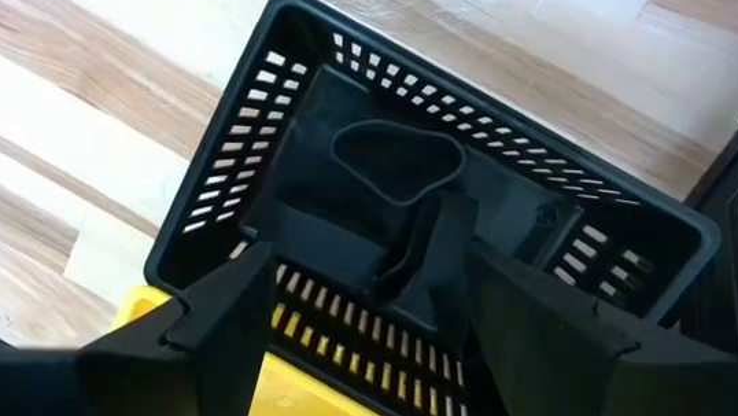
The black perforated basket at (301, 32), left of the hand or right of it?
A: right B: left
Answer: B
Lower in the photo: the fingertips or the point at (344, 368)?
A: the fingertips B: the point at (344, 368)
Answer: B
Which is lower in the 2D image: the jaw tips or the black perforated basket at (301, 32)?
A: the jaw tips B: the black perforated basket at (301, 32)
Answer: A
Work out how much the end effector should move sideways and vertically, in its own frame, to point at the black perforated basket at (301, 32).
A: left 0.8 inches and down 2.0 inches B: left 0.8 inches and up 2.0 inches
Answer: B
